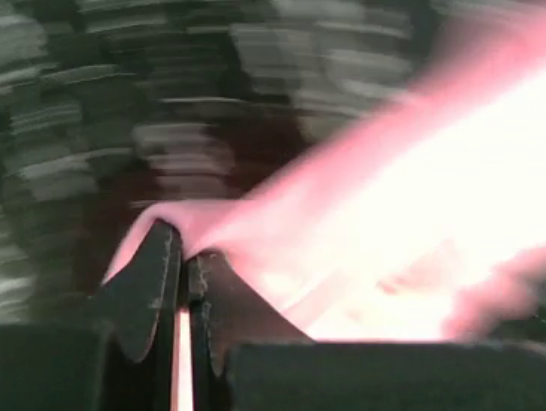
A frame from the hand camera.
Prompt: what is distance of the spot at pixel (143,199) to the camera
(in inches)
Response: 16.2in.

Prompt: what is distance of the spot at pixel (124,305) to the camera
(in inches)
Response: 3.5in.

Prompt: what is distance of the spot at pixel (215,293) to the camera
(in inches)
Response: 3.7in.

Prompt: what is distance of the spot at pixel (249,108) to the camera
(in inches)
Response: 17.4in.

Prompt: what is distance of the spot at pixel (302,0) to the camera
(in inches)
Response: 18.0in.

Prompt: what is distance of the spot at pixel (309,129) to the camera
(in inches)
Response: 18.1in.

